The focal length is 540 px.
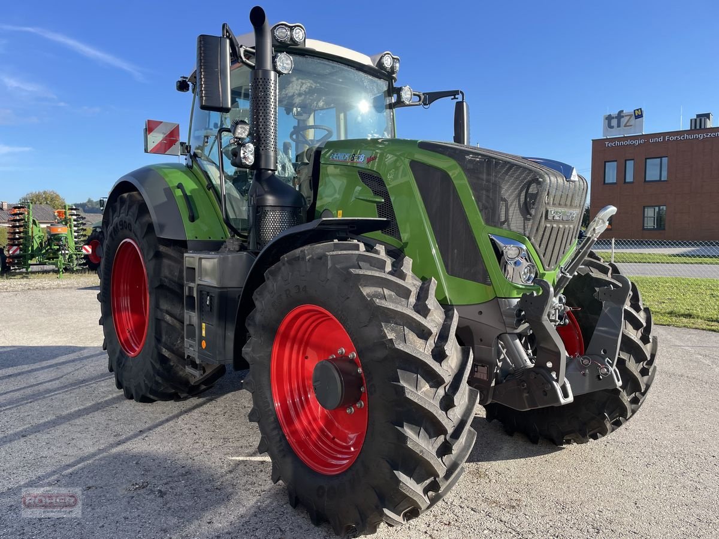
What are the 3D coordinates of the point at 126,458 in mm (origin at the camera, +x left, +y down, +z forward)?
(1457, 1183, 3350)

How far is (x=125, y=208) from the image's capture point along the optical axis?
454cm

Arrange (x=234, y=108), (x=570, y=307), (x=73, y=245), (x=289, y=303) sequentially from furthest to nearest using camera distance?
(x=73, y=245) > (x=234, y=108) > (x=570, y=307) > (x=289, y=303)

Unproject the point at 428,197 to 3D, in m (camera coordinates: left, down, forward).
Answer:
(-0.37, -0.38, 2.86)

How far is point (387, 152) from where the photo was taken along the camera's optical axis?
306 centimetres

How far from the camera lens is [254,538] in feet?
8.06

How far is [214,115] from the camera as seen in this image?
4.35 metres

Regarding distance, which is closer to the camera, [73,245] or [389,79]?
[389,79]

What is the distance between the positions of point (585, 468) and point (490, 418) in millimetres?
749

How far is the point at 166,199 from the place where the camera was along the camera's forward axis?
163 inches

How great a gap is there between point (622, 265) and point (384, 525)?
1786 cm

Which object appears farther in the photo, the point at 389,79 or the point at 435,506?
the point at 389,79

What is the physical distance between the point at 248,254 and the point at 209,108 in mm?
997

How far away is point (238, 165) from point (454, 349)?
1.85m

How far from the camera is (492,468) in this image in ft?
10.6

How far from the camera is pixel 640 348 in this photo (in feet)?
10.4

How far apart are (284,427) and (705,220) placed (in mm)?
39358

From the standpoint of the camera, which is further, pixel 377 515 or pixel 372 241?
pixel 372 241

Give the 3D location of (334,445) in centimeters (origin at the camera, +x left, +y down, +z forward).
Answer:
(14, 94, 284)

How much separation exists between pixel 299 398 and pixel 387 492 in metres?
0.92

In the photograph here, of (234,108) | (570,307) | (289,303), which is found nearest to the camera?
(289,303)

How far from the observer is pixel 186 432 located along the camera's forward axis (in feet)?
12.5

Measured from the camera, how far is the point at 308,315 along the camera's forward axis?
9.21 ft
